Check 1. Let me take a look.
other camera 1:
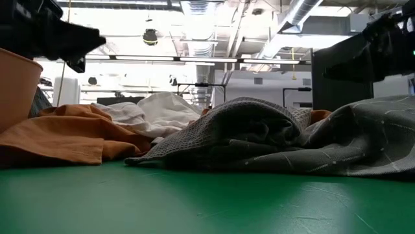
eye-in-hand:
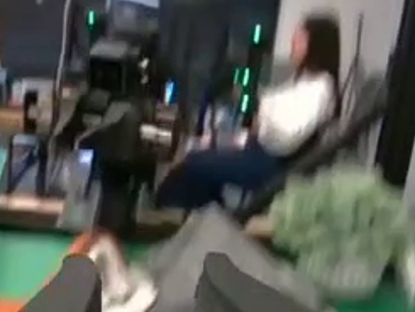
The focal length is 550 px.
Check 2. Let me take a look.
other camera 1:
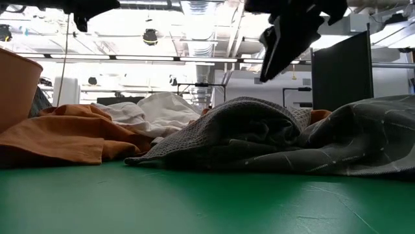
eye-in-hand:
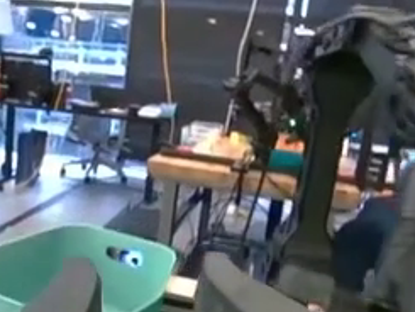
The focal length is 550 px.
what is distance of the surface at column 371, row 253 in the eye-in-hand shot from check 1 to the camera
The camera is 65.4 centimetres from the surface at column 371, row 253 in the eye-in-hand shot from check 1.
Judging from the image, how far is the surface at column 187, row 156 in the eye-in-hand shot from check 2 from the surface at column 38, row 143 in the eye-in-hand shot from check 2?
approx 286.0 centimetres
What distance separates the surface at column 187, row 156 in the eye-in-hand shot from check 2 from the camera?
About 222.8 centimetres from the camera.
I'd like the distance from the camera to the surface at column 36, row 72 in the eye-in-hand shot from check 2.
I'd estimate 454.0 centimetres.
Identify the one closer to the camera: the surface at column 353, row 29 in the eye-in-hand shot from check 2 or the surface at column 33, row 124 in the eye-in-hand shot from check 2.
That would be the surface at column 353, row 29 in the eye-in-hand shot from check 2.
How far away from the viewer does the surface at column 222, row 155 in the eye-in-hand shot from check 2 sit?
That's 227.4 centimetres.
